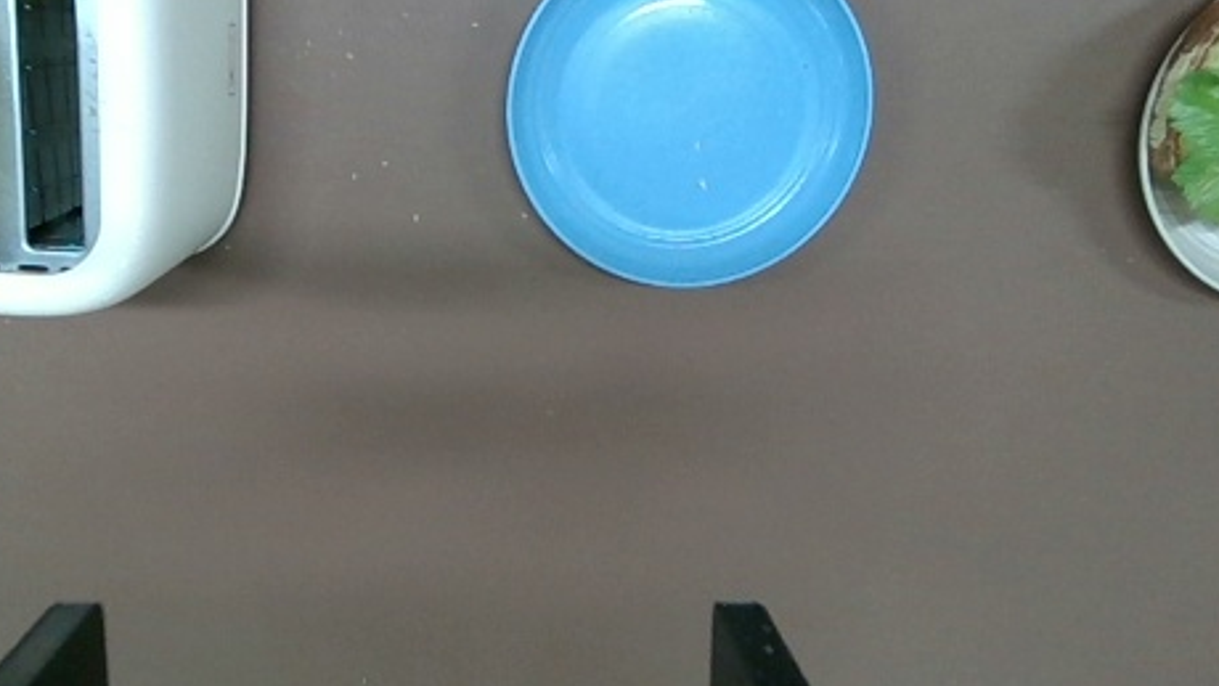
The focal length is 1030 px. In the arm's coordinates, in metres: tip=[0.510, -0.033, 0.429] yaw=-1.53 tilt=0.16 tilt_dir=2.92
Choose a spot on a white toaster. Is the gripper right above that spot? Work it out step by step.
White toaster: at (155, 17)
Spot straight below the gripper: (490, 159)
Gap right in the image ~ -0.135 m
Gap up in the image ~ 0.089 m
Image right, in the arm's axes = (cos(yaw), sin(yaw)) = (cos(-1.53), sin(-1.53)) = (0.041, -0.999)
Image up, in the arm's axes = (-sin(yaw), cos(yaw)) = (0.999, 0.041)
Move = gap right * image right + gap up * image up = -0.135 * (0.041, -0.999) + 0.089 * (0.999, 0.041) = (0.083, 0.139) m
New position = tip + move = (0.510, -0.033) + (0.083, 0.139) = (0.593, 0.106) m
Distance to move = sqrt(0.083**2 + 0.139**2) = 0.162 m
Lined up (within 0.02 m)? 0.162 >= 0.02, so no
